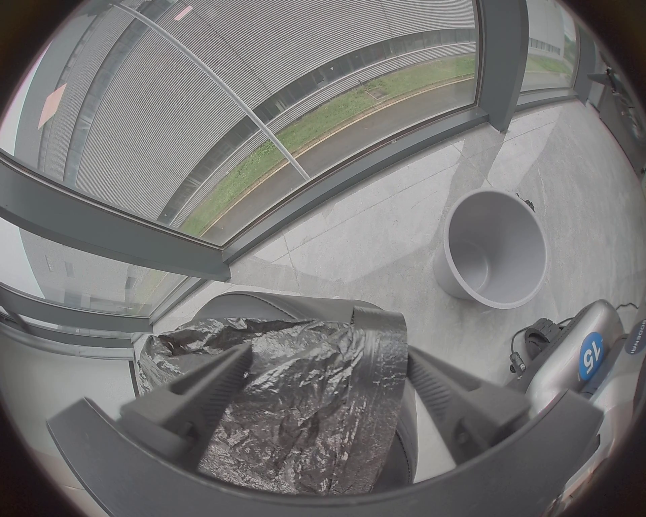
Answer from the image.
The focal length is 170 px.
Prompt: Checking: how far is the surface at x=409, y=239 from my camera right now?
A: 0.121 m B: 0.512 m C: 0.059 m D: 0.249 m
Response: B: 0.512 m

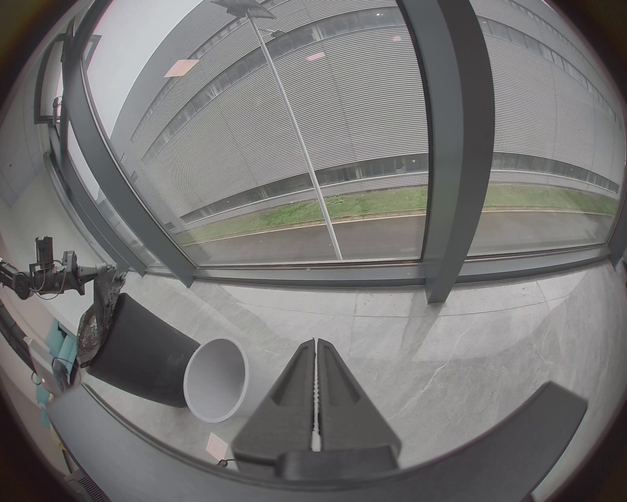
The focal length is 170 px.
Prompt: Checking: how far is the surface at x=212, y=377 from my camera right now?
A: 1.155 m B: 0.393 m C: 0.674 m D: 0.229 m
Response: B: 0.393 m

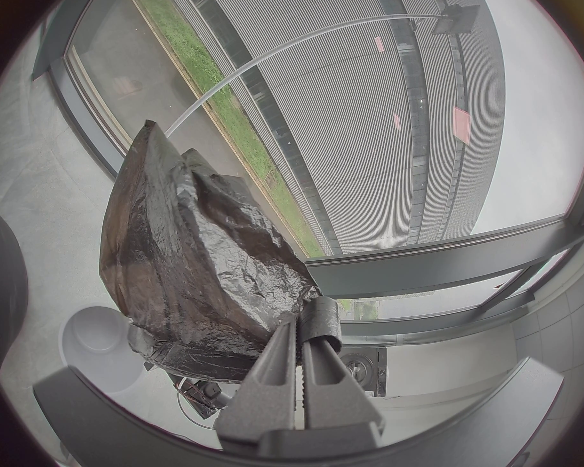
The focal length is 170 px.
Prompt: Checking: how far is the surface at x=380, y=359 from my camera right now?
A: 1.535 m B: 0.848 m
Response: A: 1.535 m

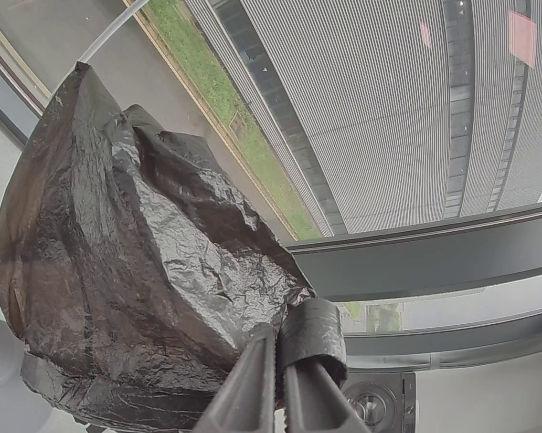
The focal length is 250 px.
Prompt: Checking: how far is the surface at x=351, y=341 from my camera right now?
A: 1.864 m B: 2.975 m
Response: A: 1.864 m

